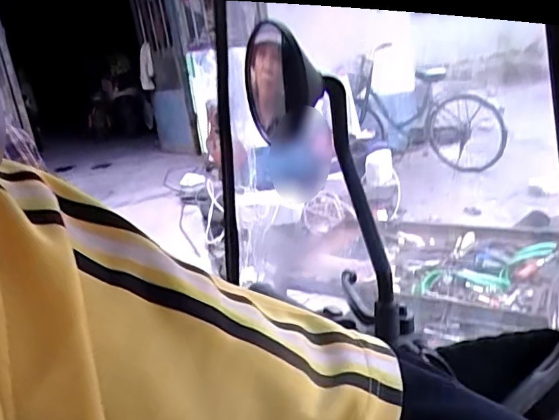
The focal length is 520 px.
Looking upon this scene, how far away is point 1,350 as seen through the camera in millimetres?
187

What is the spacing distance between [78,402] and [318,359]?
114mm

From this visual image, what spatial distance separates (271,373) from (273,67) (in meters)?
0.324

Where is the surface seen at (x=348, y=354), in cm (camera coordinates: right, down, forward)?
(3.5, 7.3, 26.2)

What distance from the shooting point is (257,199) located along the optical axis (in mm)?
2581

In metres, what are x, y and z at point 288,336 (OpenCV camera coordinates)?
(0.004, 0.063, 0.260)

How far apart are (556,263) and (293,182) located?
1586 mm

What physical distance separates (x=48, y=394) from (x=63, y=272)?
0.152ft

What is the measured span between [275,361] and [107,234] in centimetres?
9.2

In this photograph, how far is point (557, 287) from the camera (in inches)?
41.29

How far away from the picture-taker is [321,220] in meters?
2.651

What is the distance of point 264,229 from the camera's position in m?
2.634

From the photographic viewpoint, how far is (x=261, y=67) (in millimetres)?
512

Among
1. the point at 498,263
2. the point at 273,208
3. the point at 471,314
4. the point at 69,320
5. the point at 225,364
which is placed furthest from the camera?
the point at 273,208

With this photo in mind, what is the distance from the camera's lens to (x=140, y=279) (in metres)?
0.223

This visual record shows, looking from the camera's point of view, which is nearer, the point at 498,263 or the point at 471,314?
the point at 471,314

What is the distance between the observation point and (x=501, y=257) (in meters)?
1.190

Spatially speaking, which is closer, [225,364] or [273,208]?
[225,364]

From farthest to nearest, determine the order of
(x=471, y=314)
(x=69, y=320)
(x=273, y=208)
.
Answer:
1. (x=273, y=208)
2. (x=471, y=314)
3. (x=69, y=320)

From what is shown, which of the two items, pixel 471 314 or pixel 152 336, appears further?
pixel 471 314

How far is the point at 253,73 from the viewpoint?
54.7 centimetres

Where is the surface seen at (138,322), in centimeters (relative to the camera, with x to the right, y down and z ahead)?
(-5.7, 4.6, 21.1)

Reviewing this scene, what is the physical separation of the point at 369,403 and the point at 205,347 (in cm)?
8.6
